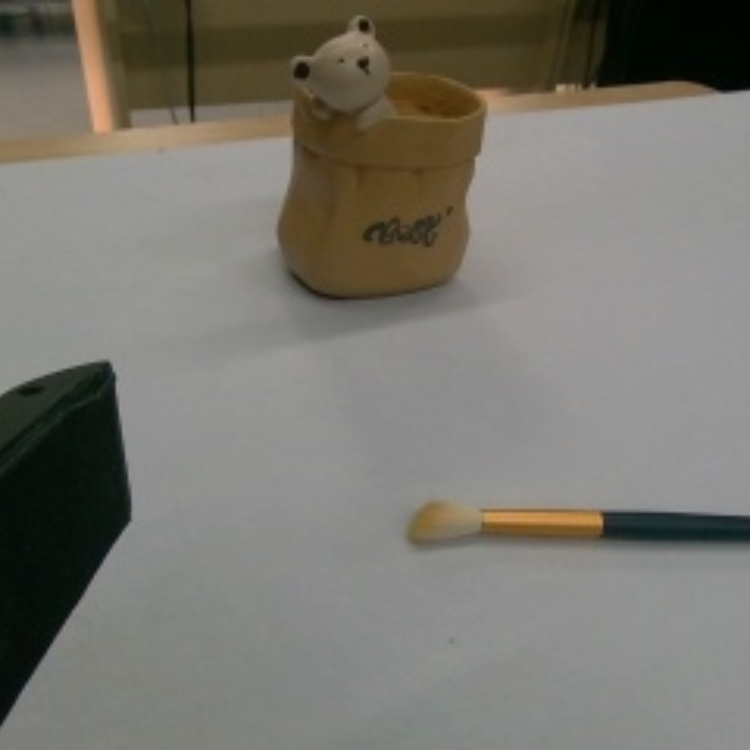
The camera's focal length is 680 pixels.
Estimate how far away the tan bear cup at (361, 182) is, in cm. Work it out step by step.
Actual span ≈ 7.1 cm
Endpoints: (291, 174), (465, 196)
Apparent span = √((465 - 291)² + (196 - 174)²) = 175 px
Distance = focal length · actual span / apparent span = 680 · 7.1 / 175 = 27.6 cm
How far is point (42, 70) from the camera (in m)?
2.741
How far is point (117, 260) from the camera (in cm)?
30.0
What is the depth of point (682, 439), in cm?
23.8
